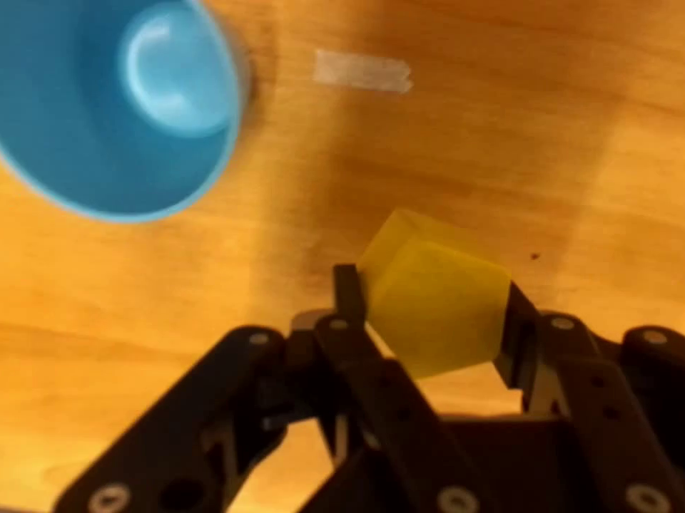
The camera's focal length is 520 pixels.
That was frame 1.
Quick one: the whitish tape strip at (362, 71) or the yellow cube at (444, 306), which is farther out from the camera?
The whitish tape strip.
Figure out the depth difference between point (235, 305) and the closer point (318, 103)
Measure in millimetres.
Around 41 mm.
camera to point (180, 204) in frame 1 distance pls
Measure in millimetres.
Around 159 mm.
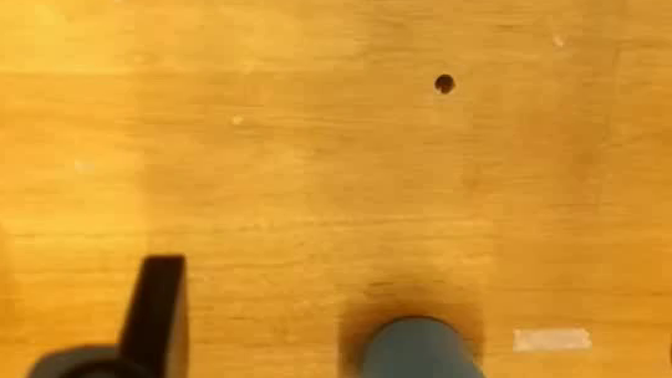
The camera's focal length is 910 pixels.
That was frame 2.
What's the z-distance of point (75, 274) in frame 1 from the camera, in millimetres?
Around 271 mm.
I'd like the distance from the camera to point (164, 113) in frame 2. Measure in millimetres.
Around 456 mm.
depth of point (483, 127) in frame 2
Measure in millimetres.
Around 460 mm.
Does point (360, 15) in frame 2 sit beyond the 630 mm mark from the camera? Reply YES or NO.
NO.
